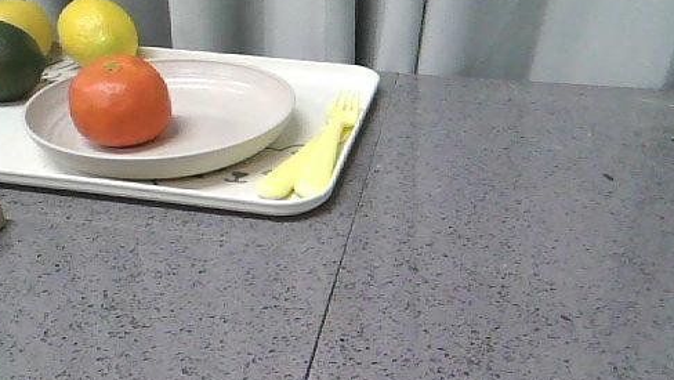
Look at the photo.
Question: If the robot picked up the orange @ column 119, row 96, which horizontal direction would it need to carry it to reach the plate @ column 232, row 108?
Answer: right

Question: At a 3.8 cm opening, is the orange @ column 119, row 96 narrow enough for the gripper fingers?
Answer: No.

